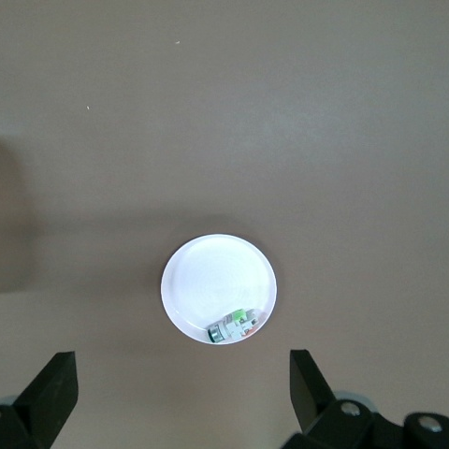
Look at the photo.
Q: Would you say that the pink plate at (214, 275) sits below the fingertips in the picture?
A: No.
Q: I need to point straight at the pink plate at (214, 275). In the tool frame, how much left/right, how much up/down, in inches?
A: Right by 1.1 inches and down by 2.7 inches.
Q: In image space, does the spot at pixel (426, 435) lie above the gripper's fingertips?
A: No.
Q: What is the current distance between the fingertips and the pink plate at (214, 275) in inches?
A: 16.8 inches.
